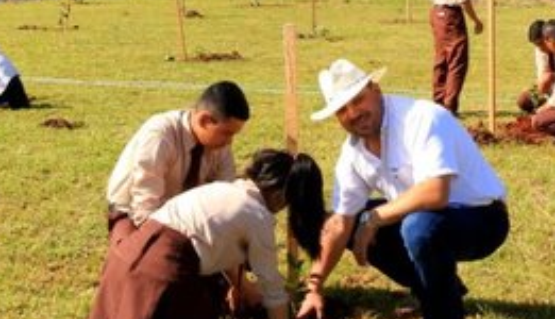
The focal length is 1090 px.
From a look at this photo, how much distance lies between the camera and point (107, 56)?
664 inches

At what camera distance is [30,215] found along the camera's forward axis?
6947 millimetres

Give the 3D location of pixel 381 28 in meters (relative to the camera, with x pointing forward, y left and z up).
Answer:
(23.41, -2.22, 2.79)

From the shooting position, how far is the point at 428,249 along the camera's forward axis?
14.5 feet

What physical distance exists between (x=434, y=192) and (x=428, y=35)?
697 inches

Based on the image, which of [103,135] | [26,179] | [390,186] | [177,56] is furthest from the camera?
[177,56]

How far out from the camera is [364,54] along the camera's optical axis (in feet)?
58.4

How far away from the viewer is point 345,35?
21.7m

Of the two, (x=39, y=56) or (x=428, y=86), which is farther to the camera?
(x=39, y=56)

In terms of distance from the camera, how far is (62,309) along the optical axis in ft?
17.1

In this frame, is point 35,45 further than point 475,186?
Yes

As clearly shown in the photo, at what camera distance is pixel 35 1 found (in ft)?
117

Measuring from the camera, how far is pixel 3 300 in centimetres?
532

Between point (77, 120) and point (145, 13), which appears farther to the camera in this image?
point (145, 13)

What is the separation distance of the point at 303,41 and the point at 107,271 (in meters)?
15.9

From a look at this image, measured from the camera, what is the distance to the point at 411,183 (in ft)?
14.4

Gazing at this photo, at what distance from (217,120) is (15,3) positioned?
31.9 metres

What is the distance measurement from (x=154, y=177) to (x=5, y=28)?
19.9m

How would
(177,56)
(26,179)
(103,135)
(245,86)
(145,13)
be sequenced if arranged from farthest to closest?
(145,13) > (177,56) > (245,86) > (103,135) > (26,179)

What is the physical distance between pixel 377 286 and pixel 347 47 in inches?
543

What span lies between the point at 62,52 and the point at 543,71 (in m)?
10.1

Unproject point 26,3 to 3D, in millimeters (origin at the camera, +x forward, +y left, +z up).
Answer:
(34439, 7901, 4920)

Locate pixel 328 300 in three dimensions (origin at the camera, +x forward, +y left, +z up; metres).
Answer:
(5.16, -0.24, -0.67)
